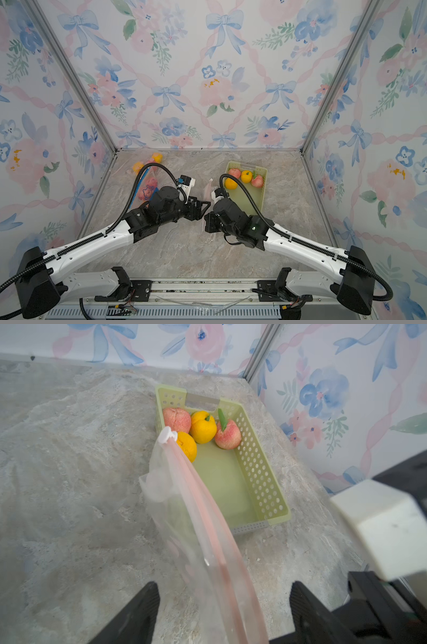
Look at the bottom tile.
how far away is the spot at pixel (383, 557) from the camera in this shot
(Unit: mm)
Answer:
63 mm
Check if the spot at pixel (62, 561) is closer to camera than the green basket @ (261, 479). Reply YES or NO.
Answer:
YES
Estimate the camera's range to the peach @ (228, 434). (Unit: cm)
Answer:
42.0 cm
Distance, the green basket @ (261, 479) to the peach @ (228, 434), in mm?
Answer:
125 mm
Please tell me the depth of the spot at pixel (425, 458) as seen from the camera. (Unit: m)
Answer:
0.070 m
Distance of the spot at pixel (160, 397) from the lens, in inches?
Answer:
14.7 in
